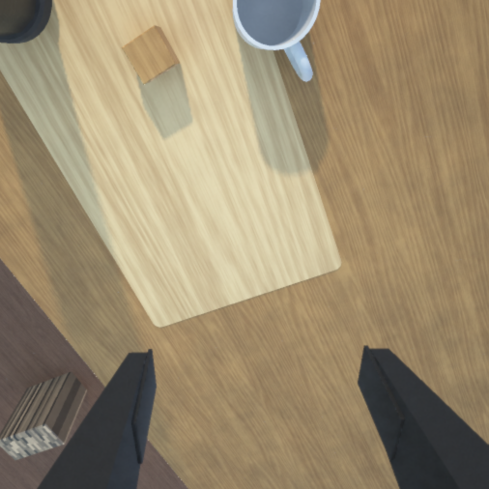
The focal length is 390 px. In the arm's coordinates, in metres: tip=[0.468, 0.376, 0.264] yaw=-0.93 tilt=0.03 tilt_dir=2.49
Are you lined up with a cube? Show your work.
Cube: at (151, 54)
Going straight down, the gripper lands at: (237, 133)
Gap right in the image: about -0.082 m
Gap up in the image: about 0.080 m
Image right, in the arm's axes = (cos(yaw), sin(yaw)) = (cos(-0.93), sin(-0.93)) = (0.598, -0.802)
Image up, in the arm's axes = (-sin(yaw), cos(yaw)) = (0.802, 0.598)
Move = gap right * image right + gap up * image up = -0.082 * (0.598, -0.802) + 0.080 * (0.802, 0.598) = (0.015, 0.114) m
New position = tip + move = (0.468, 0.376) + (0.015, 0.114) = (0.483, 0.490) m
Length of the move = sqrt(0.015^2 + 0.114^2) = 0.115 m
Lined up (within 0.02 m)? 0.115 >= 0.02, so no
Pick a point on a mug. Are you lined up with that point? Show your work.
Mug: at (277, 12)
Going straight down, the gripper lands at: (237, 133)
Gap right in the image: about 0.037 m
Gap up in the image: about 0.115 m
Image right, in the arm's axes = (cos(yaw), sin(yaw)) = (cos(-0.93), sin(-0.93)) = (0.598, -0.802)
Image up, in the arm's axes = (-sin(yaw), cos(yaw)) = (0.802, 0.598)
Move = gap right * image right + gap up * image up = 0.037 * (0.598, -0.802) + 0.115 * (0.802, 0.598) = (0.114, 0.039) m
New position = tip + move = (0.468, 0.376) + (0.114, 0.039) = (0.582, 0.415) m
Length of the move = sqrt(0.114^2 + 0.039^2) = 0.120 m
Lined up (within 0.02 m)? 0.120 >= 0.02, so no
